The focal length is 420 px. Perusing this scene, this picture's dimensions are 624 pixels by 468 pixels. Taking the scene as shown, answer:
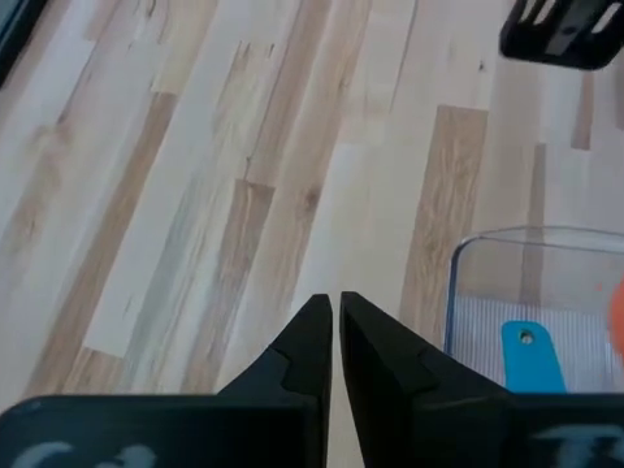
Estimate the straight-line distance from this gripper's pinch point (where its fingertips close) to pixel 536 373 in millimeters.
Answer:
215

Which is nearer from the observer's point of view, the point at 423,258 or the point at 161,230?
the point at 423,258

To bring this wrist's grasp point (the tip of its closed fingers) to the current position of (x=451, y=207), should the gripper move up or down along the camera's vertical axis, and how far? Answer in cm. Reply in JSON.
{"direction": "up", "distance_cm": 4.4}

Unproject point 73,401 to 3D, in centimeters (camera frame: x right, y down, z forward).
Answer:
(-2.0, 1.4, 3.4)

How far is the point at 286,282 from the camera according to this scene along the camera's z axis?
368mm

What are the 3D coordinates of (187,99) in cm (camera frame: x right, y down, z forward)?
(-13.2, -14.3, 44.3)

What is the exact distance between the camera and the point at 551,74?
0.407 m

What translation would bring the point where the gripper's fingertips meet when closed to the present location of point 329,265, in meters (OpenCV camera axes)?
(0.010, 0.008, 0.259)

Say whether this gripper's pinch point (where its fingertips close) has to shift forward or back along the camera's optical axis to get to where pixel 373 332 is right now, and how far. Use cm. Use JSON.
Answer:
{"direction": "back", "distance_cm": 2.9}

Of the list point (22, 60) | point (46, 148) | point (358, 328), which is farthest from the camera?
point (22, 60)

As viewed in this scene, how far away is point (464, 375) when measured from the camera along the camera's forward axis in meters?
0.064

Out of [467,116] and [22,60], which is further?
[22,60]

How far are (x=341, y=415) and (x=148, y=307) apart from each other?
19.2 centimetres

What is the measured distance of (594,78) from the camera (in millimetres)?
401

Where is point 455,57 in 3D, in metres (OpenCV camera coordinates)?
(0.142, -0.175, 0.425)

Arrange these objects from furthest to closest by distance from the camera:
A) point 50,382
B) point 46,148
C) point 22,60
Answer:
point 22,60 → point 46,148 → point 50,382

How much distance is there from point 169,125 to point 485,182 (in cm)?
31.5

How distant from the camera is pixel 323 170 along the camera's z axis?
0.399 m

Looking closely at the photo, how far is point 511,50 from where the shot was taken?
0.748ft

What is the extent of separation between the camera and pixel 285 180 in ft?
1.312

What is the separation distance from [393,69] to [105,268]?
0.343 meters

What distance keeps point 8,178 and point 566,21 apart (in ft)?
1.655

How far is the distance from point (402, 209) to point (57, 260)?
1.088ft

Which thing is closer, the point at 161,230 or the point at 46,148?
the point at 161,230

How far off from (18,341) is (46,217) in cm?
12.3

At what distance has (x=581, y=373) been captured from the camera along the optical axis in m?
0.321

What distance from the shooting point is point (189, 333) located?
14.25 inches
